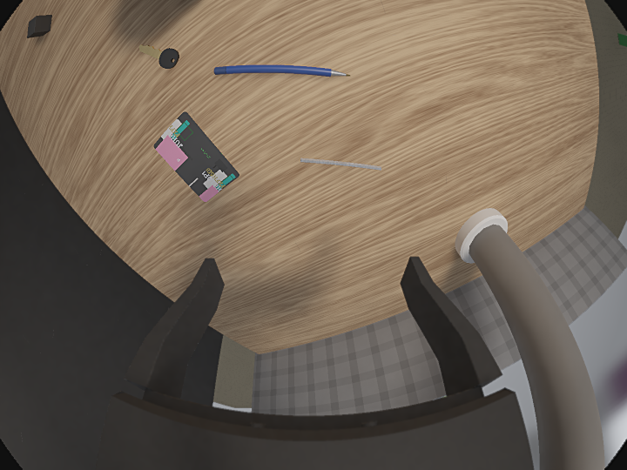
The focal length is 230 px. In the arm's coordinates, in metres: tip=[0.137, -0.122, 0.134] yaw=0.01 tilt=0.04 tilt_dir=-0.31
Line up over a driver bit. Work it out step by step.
Driver bit: at (340, 164)
Going straight down, the gripper lands at: (306, 177)
Offset right in the picture ≈ 0.033 m
Offset up in the picture ≈ 0.015 m
Picture right, in the arm's axes = (cos(yaw), sin(yaw)) = (cos(0.01), sin(0.01)) = (1.000, 0.010)
Picture up, in the arm's axes = (-sin(yaw), cos(yaw)) = (-0.010, 1.000)
Move = offset right × picture right + offset up × picture up = 0.033 × (1.000, 0.010) + 0.015 × (-0.010, 1.000) = (0.033, 0.015) m
Target = tip + move = (0.137, -0.122) + (0.033, 0.015) = (0.170, -0.107) m
Length of the move = √(0.033² + 0.015²) = 0.036 m
Lined up already (within 0.02 m)? 0.036 ≥ 0.02, so no
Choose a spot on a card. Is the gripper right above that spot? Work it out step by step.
Card: at (195, 157)
Going straight down, the gripper lands at: (306, 177)
Offset right in the picture ≈ -0.109 m
Offset up in the picture ≈ 0.030 m
Picture right, in the arm's axes = (cos(yaw), sin(yaw)) = (cos(0.01), sin(0.01)) = (1.000, 0.010)
Picture up, in the arm's axes = (-sin(yaw), cos(yaw)) = (-0.010, 1.000)
Move = offset right × picture right + offset up × picture up = -0.109 × (1.000, 0.010) + 0.030 × (-0.010, 1.000) = (-0.109, 0.029) m
Target = tip + move = (0.137, -0.122) + (-0.109, 0.029) = (0.028, -0.093) m
Length of the move = √((-0.109)² + 0.029²) = 0.113 m
Lined up (within 0.02 m)? 0.113 ≥ 0.02, so no
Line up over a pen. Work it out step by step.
Pen: at (278, 70)
Going straight down, the gripper lands at: (306, 177)
Offset right in the picture ≈ -0.021 m
Offset up in the picture ≈ 0.103 m
Picture right, in the arm's axes = (cos(yaw), sin(yaw)) = (cos(0.01), sin(0.01)) = (1.000, 0.010)
Picture up, in the arm's axes = (-sin(yaw), cos(yaw)) = (-0.010, 1.000)
Move = offset right × picture right + offset up × picture up = -0.021 × (1.000, 0.010) + 0.103 × (-0.010, 1.000) = (-0.022, 0.103) m
Target = tip + move = (0.137, -0.122) + (-0.022, 0.103) = (0.115, -0.019) m
Length of the move = √((-0.022)² + 0.103²) = 0.105 m
Lined up already (within 0.02 m)? 0.105 ≥ 0.02, so no
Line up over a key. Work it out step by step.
Key: at (162, 56)
Going straight down, the gripper lands at: (306, 177)
Offset right in the picture ≈ -0.125 m
Offset up in the picture ≈ 0.137 m
Picture right, in the arm's axes = (cos(yaw), sin(yaw)) = (cos(0.01), sin(0.01)) = (1.000, 0.010)
Picture up, in the arm's axes = (-sin(yaw), cos(yaw)) = (-0.010, 1.000)
Move = offset right × picture right + offset up × picture up = -0.125 × (1.000, 0.010) + 0.137 × (-0.010, 1.000) = (-0.126, 0.136) m
Target = tip + move = (0.137, -0.122) + (-0.126, 0.136) = (0.011, 0.014) m
Length of the move = √((-0.126)² + 0.136²) = 0.185 m
Lined up already (within 0.02 m)? 0.185 ≥ 0.02, so no
